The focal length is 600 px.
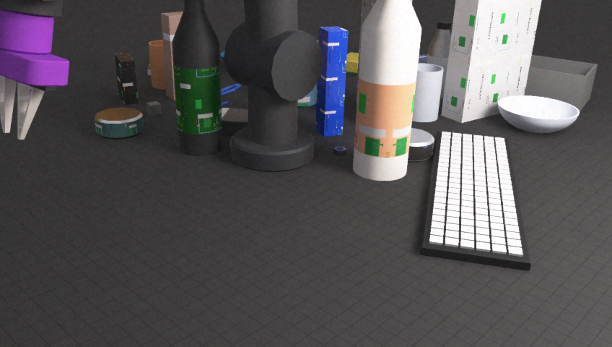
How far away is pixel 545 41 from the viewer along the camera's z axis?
200.4cm

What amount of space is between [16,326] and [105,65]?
1.070 m

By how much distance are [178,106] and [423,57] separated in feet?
2.821

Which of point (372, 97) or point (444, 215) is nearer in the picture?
point (444, 215)

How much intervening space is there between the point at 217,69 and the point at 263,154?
0.536 feet

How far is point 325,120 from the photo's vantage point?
110.9cm

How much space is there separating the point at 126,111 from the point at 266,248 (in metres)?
0.503

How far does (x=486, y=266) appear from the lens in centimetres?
73.1

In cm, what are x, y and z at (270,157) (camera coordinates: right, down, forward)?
(-5.7, -2.5, 95.5)

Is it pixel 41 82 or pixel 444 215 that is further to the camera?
pixel 444 215

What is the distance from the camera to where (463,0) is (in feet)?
3.758

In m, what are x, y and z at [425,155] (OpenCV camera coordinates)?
(0.202, -0.031, 1.019)

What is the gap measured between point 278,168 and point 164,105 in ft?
1.363

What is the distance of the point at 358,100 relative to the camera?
93.3 centimetres

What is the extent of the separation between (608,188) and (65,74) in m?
0.806

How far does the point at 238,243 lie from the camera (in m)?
0.764

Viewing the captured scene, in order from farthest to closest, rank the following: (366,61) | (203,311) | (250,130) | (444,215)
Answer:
(250,130)
(366,61)
(444,215)
(203,311)

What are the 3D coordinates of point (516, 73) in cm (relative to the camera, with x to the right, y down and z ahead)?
(44.2, -21.0, 126.3)

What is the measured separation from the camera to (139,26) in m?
2.045

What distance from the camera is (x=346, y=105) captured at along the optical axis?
1300 millimetres

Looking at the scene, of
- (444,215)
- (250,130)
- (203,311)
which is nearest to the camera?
(203,311)

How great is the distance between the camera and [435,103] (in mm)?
1207

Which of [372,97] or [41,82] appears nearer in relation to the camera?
[41,82]
